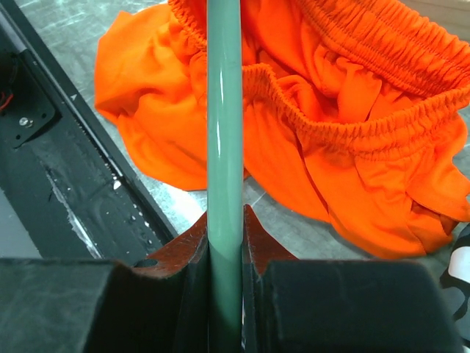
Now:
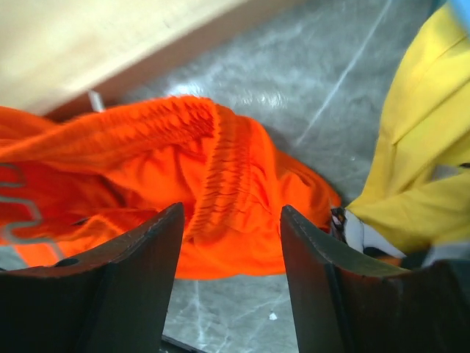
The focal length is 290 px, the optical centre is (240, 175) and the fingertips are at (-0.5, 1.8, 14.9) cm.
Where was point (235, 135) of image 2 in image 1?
[443, 115]
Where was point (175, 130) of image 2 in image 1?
[410, 68]
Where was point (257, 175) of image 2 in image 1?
[426, 152]
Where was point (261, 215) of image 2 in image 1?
[396, 181]
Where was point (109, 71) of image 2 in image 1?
out of view
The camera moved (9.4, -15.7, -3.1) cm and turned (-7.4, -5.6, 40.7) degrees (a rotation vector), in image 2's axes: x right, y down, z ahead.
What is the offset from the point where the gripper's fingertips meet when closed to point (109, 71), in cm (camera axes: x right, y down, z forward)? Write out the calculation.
Same point in image 1: out of view, so can't triangulate
Estimated depth ≈ 26.4 cm
Right of the camera ≈ -12.1 cm
Down from the camera ≈ -9.5 cm
Offset = (right, down, depth) − fingertips = (-12.1, -9.5, 26.4) − (-0.5, 1.8, 14.9) = (-11.6, -11.3, 11.5) cm
Is that point where the fingertips would close? no
